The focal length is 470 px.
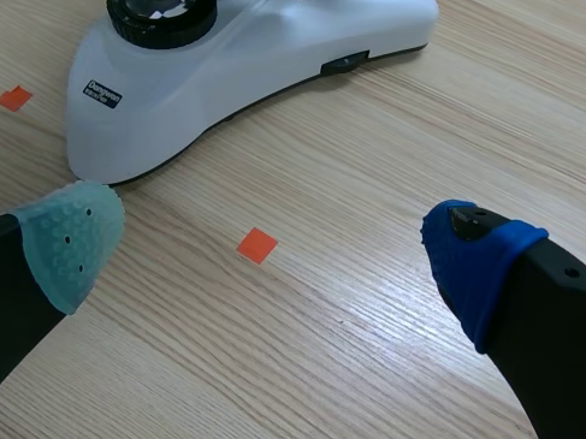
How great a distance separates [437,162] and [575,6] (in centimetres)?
25.8

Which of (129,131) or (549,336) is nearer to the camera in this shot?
(549,336)

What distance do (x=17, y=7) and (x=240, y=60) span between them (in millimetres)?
230

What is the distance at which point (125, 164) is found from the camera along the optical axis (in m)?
0.291

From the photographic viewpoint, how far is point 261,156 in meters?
0.335

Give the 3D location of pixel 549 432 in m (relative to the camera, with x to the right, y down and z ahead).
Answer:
(0.047, 0.039, 0.086)

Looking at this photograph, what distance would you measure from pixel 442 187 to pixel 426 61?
4.92 inches

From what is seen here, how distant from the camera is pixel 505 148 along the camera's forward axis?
0.352 metres

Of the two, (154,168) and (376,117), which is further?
(376,117)

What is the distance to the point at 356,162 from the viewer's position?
0.337m

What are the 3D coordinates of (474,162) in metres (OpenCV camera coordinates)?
(0.135, -0.042, 0.344)

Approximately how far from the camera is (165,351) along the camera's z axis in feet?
0.882

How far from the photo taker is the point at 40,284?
0.339ft

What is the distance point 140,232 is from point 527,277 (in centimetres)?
25.6

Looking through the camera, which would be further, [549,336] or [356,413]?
[356,413]

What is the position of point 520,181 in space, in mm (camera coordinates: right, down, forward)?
(167, -28, 339)

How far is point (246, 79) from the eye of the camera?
0.314m

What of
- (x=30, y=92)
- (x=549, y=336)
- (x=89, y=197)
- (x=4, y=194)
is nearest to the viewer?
(x=549, y=336)

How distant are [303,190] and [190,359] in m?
0.130

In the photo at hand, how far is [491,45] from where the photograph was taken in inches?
15.98

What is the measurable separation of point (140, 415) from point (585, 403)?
0.756 feet

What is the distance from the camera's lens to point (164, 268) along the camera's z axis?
11.49 inches

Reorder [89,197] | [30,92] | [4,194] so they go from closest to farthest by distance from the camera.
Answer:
[89,197]
[4,194]
[30,92]
